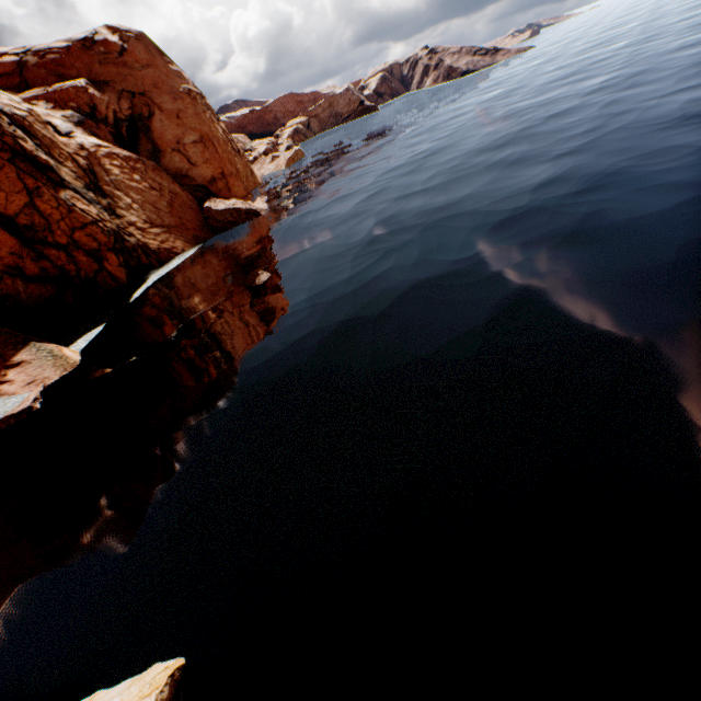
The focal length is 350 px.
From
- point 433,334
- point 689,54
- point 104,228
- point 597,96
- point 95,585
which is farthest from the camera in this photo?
point 689,54

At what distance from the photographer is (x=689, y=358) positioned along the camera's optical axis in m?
8.02

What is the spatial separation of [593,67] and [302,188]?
39.9m

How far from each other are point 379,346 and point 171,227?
29.3 meters

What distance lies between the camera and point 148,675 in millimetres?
6258

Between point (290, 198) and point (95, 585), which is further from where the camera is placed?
point (290, 198)

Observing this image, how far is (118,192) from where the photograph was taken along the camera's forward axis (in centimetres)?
2983

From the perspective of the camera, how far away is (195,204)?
3534 cm

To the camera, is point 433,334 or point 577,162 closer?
point 433,334

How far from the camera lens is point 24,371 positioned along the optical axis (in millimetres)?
18375

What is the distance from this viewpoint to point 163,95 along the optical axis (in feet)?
124

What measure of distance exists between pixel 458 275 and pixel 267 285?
10613 mm

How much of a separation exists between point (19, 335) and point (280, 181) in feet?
126

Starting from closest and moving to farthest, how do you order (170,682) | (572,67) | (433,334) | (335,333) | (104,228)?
(170,682), (433,334), (335,333), (104,228), (572,67)

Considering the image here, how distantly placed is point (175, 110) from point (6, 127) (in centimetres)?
1959

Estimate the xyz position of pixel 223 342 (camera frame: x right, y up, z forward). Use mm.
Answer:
(-5724, 372, 15859)

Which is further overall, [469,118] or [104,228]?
[469,118]

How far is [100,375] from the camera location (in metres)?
17.1

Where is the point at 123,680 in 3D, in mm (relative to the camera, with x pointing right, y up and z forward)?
(-4174, -6065, 6438)

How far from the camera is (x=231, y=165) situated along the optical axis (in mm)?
42625

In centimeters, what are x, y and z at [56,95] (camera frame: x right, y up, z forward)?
(-2654, 2298, 3162)

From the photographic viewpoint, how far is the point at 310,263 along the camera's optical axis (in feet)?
66.6

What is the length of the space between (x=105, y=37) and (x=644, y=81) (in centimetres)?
5027
